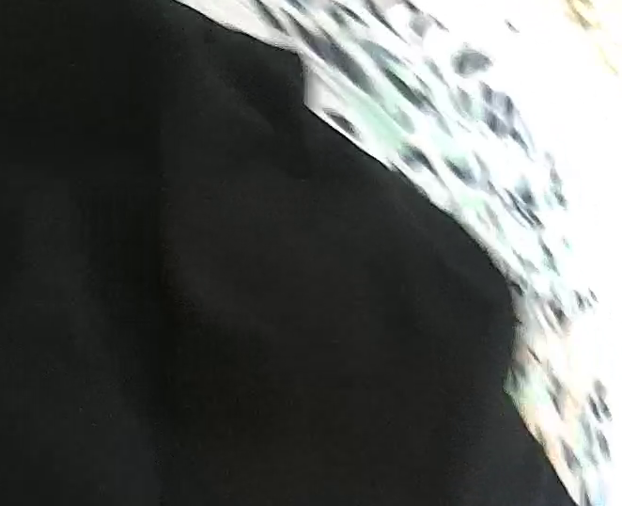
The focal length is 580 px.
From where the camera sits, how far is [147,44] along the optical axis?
16.6cm

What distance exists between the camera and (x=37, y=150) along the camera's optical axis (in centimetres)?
13.6

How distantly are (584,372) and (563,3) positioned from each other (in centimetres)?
82.1

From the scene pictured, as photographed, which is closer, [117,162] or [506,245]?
[117,162]

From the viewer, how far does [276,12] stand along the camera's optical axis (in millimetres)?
281

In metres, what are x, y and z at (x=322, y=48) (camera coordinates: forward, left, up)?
(0.300, -0.011, 0.109)

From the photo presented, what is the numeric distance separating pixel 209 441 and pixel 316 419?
3.6 cm

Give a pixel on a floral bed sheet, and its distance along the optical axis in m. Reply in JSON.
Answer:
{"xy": [442, 69], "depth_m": 0.427}

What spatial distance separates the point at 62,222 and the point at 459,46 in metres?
0.432

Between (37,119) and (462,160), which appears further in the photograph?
(462,160)

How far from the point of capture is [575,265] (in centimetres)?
50.2

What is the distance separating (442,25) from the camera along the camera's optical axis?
1.529ft

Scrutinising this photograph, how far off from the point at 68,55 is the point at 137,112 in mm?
26

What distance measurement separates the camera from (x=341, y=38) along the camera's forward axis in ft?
1.060

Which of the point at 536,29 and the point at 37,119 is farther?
the point at 536,29

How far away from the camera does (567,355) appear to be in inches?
16.33

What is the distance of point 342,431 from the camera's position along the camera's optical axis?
0.170 metres

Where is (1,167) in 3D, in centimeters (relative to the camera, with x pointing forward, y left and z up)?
(12.6, 7.3, 2.4)
